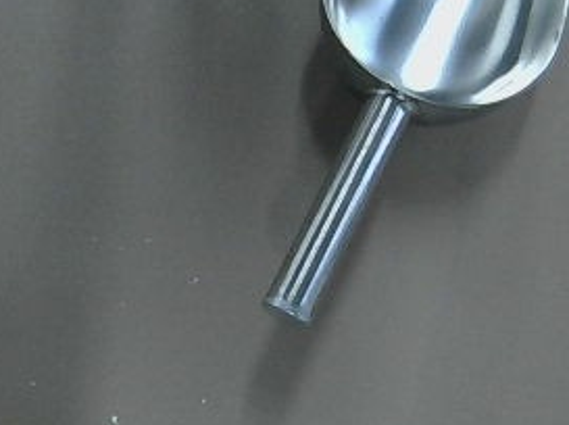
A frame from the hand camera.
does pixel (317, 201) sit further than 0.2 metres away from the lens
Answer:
Yes
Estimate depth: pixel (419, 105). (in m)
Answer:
About 0.378 metres
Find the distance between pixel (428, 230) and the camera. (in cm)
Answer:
About 41.5 centimetres
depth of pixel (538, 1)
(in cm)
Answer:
About 40.5 centimetres
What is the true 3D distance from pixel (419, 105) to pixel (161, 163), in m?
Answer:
About 0.109 metres
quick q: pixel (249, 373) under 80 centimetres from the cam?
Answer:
Yes
